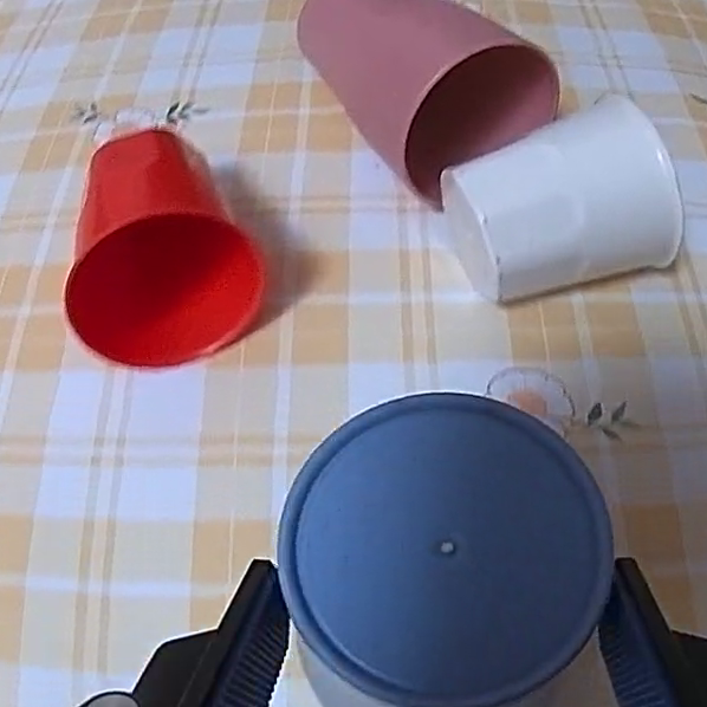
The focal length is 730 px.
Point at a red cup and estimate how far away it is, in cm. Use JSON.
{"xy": [164, 280], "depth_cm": 25.1}
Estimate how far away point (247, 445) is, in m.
0.232
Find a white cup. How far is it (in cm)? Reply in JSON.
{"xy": [578, 200], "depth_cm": 22.6}
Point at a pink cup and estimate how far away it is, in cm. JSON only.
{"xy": [428, 77], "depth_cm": 22.7}
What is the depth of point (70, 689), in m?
0.188
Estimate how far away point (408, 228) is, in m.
0.279
